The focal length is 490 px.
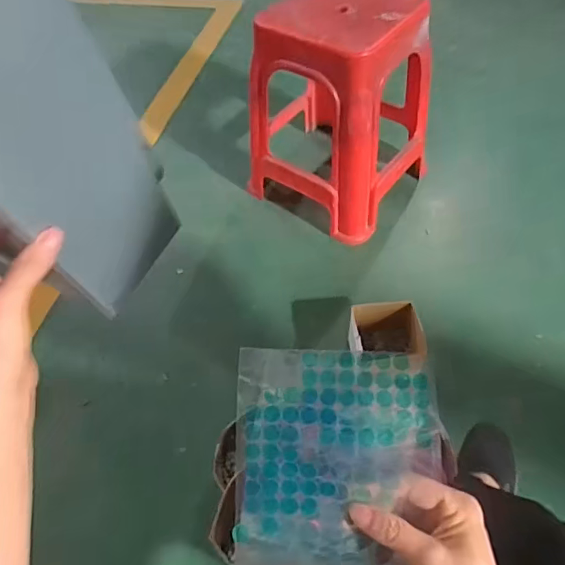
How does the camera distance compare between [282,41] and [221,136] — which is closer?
[282,41]

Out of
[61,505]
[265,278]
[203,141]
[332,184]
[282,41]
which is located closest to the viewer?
[61,505]

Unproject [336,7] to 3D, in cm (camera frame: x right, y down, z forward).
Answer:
(11.5, -58.9, 103.4)

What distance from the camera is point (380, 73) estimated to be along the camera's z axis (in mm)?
982

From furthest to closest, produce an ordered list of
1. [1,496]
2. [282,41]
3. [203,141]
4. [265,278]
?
1. [203,141]
2. [265,278]
3. [282,41]
4. [1,496]

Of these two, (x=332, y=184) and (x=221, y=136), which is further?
(x=221, y=136)

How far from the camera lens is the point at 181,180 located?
1334 millimetres

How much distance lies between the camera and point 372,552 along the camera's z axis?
1.144 feet

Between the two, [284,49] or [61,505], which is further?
[284,49]

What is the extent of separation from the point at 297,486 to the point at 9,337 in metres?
0.213

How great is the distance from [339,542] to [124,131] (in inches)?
13.45

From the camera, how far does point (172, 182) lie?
132.8 centimetres

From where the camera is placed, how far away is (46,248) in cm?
32.8

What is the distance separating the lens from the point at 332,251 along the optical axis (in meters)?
1.259

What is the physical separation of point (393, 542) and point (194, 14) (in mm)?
2064

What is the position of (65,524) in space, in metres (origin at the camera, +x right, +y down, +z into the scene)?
(-0.343, 0.381, 0.788)

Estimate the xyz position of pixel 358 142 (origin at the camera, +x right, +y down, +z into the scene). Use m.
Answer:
(0.167, -0.309, 1.079)

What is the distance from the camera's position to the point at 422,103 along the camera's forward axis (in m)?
1.205

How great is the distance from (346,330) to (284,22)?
0.657 m

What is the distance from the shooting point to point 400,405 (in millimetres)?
344

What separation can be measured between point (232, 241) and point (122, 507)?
71.2 centimetres

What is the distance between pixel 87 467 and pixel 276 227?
73.4 centimetres

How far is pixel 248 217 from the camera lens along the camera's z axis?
1.331 meters
